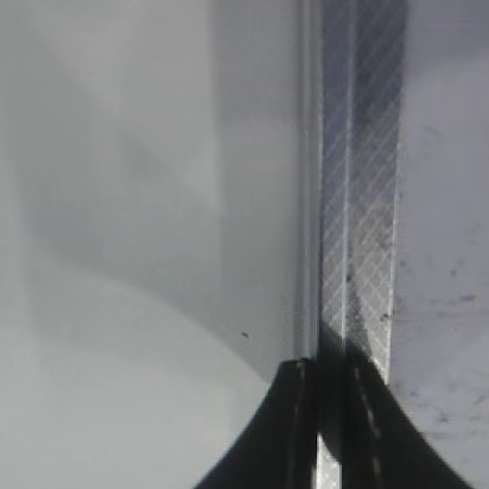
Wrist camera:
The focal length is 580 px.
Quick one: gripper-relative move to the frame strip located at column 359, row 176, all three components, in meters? 0.005 m to the right; 0.050 m up; 0.009 m forward
